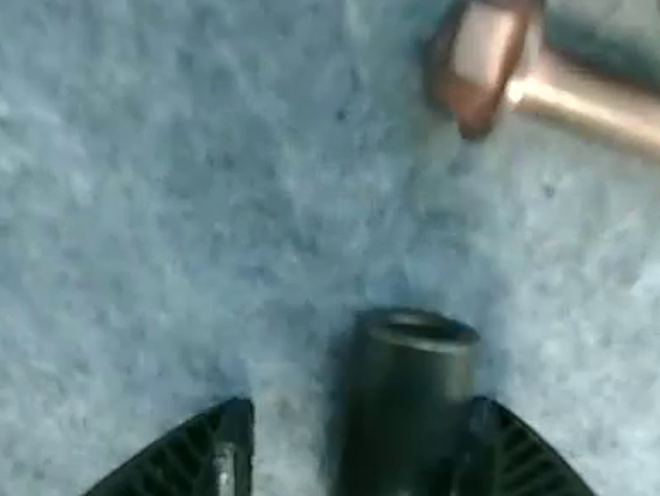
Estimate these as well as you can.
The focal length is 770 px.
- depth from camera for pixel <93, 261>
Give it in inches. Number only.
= 4.5
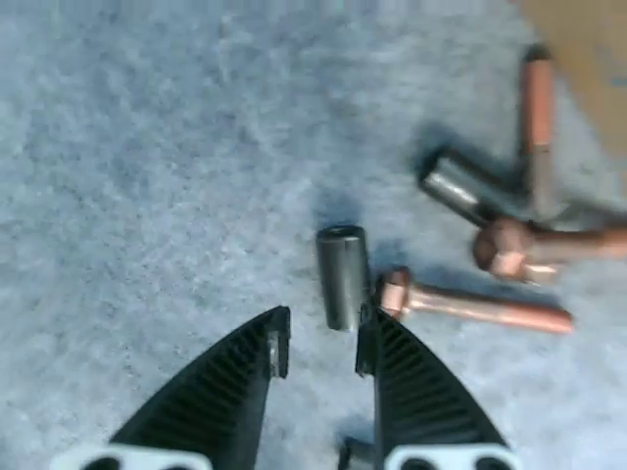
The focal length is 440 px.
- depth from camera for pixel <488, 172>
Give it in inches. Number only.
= 5.8
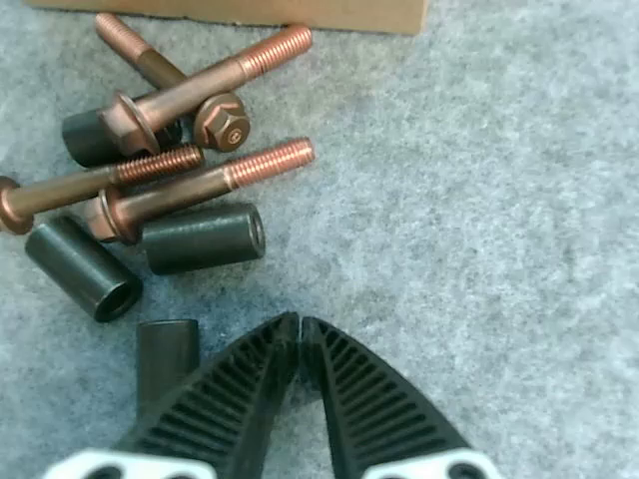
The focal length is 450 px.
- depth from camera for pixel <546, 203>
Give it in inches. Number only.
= 5.6
